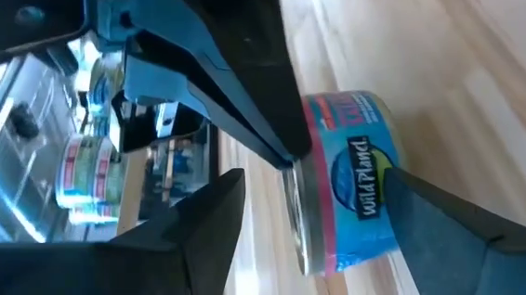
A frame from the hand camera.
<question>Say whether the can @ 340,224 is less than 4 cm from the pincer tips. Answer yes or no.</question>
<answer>Yes.</answer>
